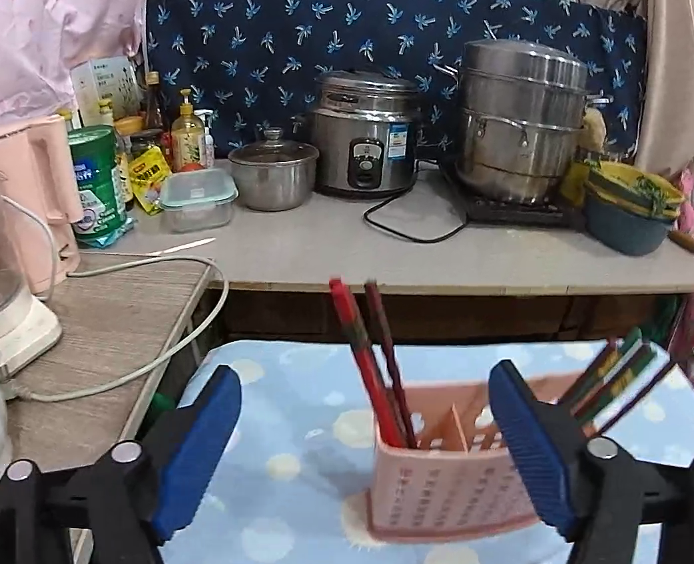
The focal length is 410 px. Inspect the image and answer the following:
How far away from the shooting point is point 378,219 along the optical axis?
2.592ft

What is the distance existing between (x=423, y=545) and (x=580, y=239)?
699 millimetres

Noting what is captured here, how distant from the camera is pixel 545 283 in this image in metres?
0.609

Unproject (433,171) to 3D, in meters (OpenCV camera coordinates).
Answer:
(0.240, -0.303, 1.085)

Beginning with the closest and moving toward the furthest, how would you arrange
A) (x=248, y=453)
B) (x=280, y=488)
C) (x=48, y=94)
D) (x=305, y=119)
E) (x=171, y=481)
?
(x=171, y=481), (x=280, y=488), (x=248, y=453), (x=48, y=94), (x=305, y=119)

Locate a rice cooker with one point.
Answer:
(365, 138)

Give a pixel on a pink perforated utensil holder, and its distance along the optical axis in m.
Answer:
(448,475), 0.246 m

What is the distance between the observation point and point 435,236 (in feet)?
2.428

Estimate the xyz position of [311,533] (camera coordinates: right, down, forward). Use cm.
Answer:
(-3.3, 22.3, 31.2)

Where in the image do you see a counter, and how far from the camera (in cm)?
(428, 258), 66.8 cm

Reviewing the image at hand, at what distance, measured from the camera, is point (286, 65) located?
0.965 metres

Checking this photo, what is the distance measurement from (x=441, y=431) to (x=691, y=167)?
1.248m

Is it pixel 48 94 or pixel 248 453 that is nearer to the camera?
pixel 248 453

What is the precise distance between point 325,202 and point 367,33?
47.1cm

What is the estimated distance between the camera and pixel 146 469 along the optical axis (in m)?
0.073

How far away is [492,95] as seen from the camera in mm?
680

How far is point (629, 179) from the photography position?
27.97 inches

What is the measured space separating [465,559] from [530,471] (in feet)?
0.940

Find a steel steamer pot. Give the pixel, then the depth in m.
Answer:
(525, 125), 0.668 m

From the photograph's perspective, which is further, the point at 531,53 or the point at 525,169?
the point at 525,169

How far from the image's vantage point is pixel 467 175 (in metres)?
0.811
